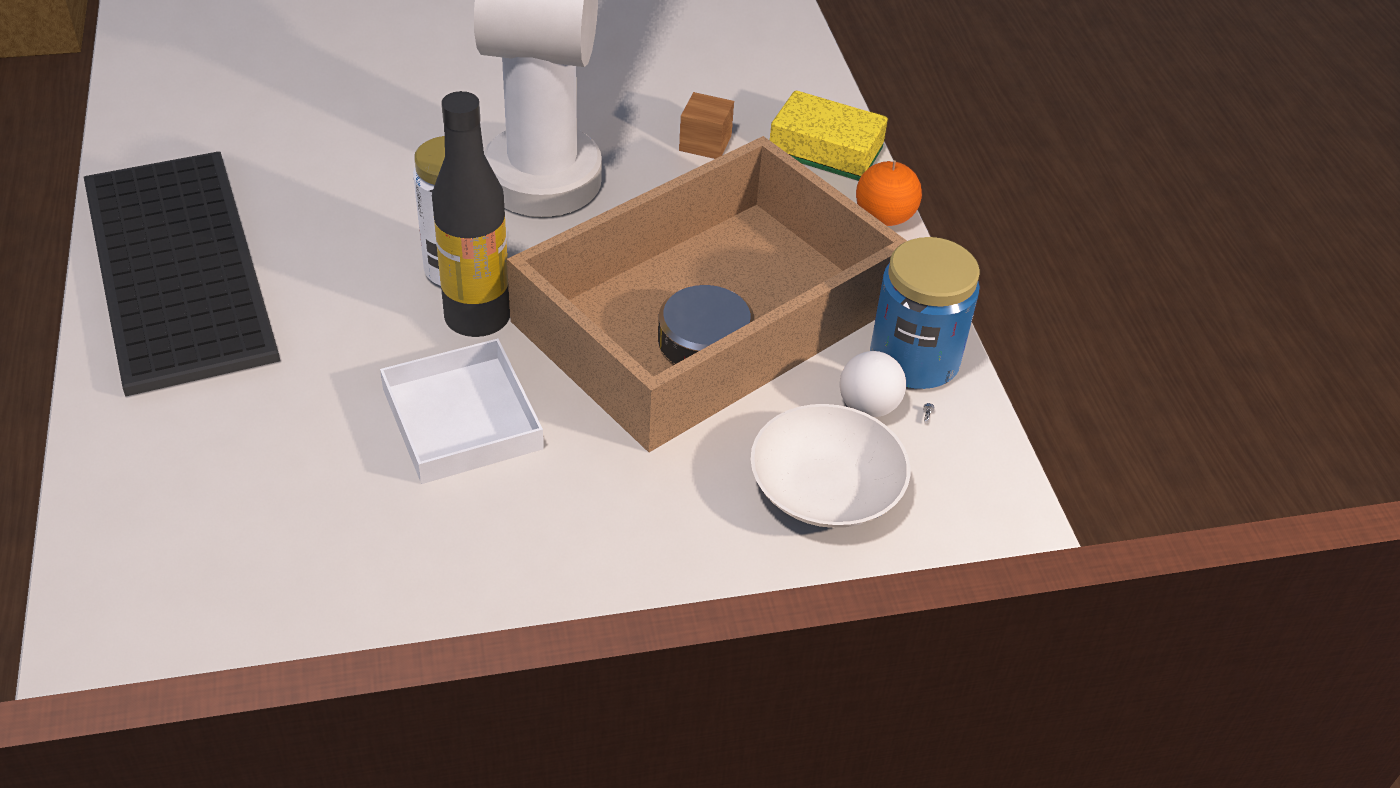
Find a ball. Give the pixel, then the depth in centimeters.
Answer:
[873, 383], 124.0 centimeters

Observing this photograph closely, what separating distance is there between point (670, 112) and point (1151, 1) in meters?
2.242

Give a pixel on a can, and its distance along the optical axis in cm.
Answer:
[699, 319], 130.0 cm

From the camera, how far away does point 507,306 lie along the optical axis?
4.357 feet

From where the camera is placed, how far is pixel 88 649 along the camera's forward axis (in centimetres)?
108.0

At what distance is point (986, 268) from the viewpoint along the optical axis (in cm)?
275.5

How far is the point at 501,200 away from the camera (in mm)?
1242

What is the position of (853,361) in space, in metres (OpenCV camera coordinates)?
(0.130, -0.028, 1.258)

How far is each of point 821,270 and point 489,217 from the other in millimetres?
339

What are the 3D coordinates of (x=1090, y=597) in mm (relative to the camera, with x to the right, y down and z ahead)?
(165, 86, 627)

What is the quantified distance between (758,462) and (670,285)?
0.247m

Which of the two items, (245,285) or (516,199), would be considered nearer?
(245,285)

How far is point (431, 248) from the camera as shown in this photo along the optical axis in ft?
4.371

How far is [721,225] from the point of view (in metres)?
1.445

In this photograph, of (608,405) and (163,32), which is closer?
(608,405)

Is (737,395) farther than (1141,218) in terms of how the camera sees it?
No

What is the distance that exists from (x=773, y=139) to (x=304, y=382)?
54.3 cm

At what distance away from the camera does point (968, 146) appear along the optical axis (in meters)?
3.015

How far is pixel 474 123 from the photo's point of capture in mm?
1182
